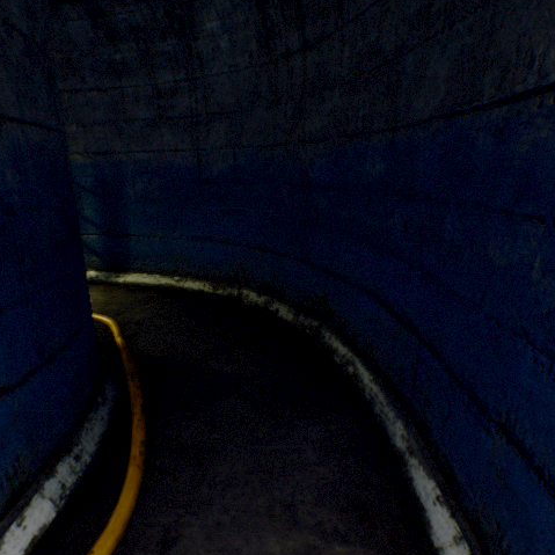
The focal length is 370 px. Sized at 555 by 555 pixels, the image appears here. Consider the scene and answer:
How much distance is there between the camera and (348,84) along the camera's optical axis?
256 centimetres

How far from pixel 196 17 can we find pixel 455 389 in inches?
145

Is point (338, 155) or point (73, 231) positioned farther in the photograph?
point (338, 155)

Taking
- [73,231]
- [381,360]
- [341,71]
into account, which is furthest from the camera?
[341,71]

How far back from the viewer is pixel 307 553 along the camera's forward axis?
1406 mm

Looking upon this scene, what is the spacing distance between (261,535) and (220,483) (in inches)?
12.4

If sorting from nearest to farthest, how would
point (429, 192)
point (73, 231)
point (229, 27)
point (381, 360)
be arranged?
point (429, 192) < point (73, 231) < point (381, 360) < point (229, 27)

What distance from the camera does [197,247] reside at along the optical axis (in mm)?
4283

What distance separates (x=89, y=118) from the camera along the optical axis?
13.6ft

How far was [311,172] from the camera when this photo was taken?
3082 millimetres

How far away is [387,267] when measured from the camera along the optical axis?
221 centimetres

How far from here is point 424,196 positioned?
1.81 m

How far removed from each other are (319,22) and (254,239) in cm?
186

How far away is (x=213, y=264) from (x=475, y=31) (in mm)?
3244

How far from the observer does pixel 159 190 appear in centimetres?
426

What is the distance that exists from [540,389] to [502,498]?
0.41 metres

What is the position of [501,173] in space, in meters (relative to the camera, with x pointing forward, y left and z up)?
(1.26, -0.70, 0.33)

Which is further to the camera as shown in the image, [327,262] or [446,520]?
[327,262]

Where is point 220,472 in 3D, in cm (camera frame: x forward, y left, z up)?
(176, 28, -95)

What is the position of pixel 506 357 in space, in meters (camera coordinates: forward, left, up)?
(1.20, -0.69, -0.25)

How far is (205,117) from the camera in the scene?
3.83 m

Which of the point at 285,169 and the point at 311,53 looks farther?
the point at 285,169

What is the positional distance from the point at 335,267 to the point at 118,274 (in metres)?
3.04
